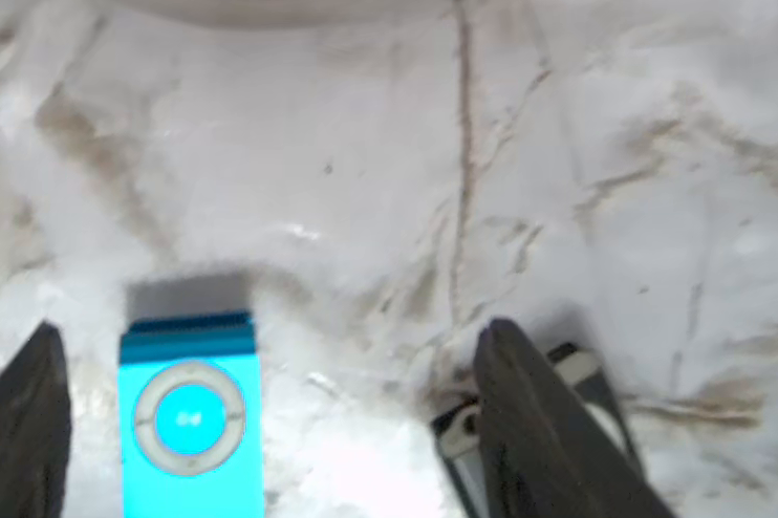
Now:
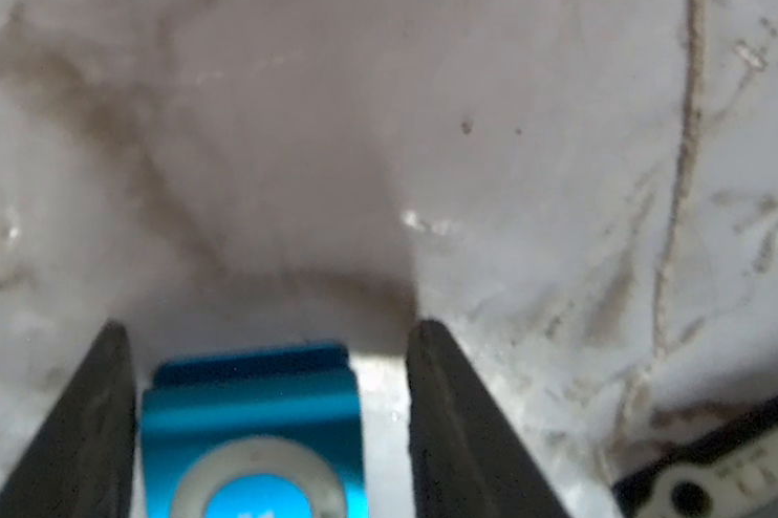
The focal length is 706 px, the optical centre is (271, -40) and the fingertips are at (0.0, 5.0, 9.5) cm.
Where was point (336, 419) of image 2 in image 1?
[242, 353]
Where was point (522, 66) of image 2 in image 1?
[363, 132]
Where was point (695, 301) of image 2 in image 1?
[478, 291]
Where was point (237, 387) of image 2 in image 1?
[179, 334]
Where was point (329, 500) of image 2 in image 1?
[236, 405]
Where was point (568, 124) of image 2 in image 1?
[392, 169]
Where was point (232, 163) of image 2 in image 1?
[184, 187]
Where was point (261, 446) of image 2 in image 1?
[195, 364]
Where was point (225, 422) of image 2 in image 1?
[172, 352]
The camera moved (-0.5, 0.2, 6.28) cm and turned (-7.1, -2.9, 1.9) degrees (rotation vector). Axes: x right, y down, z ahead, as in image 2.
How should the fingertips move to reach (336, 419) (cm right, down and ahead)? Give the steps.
Same point in image 1: (242, 353)
Lens distortion: small
Without the rotation = (242, 353) rotated by (7.1, 2.9, -1.9) degrees = (289, 245)
Shift in y = 245 − 419 = -174 px
Pixels from centre = 245 − (-40) = 285 px
Depth = (focal length × move down − pixels from centre × move ahead) / shift = (706 × 0.2 − 285 × 6.28) / (-174) = (141.2 − 1789.8) / (-174) = -1648.6 / (-174) = 9.5 cm
Right of the camera ≈ 0.9 cm
Down from the camera ≈ 5.8 cm
From the fingertips = (right, down, depth) − fingertips = (0.9, 5.8, 9.5) − (0.0, 5.0, 9.5) = (0.9, 0.8, 0.0) cm
Would the fingertips close on that exact spot? yes
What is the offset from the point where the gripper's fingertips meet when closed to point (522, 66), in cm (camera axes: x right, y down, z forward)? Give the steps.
Same point in image 1: (363, 132)
Lens distortion: small
Without the rotation = (363, 132) rotated by (7.1, 2.9, -1.9) degrees = (401, 39)
Shift in x = 401 − 522 = -121 px
Pixels from centre = 401 − 271 = 130 px
Depth = (focal length × move right − pixels from centre × move ahead) / shift = (706 × (-0.5) − 130 × 6.28) / (-121) = (-353 − 816.4) / (-121) = -1169.4 / (-121) = 9.7 cm
Right of the camera = (x − centre x) × depth / focal length = (522 − 271) × 9.7 / 706 = 3.4 cm
Down from the camera = (y − centre y) × depth / focal length = (66 − (-40)) × 9.7 / 706 = 1.5 cm
From the fingertips = (right, down, depth) − fingertips = (3.4, 1.5, 9.7) − (0.0, 5.0, 9.5) = (3.4, -3.5, 0.2) cm
Would the fingertips close on that exact spot? no
